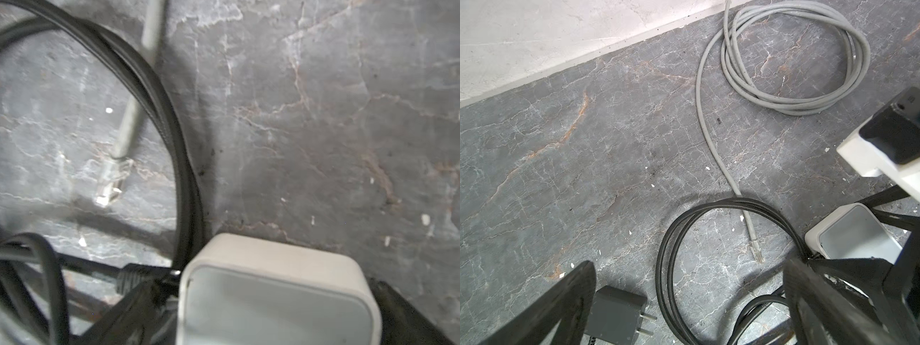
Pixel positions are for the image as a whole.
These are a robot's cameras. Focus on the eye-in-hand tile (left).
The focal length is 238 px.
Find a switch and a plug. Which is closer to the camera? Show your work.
Switch: at (276, 311), depth ~ 8.0 cm
Plug: at (111, 179), depth ~ 12.1 cm
Comparison: 8.0 < 12.1
Answer: switch
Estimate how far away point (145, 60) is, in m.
0.111
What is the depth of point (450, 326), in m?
0.091
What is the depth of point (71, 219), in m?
0.129
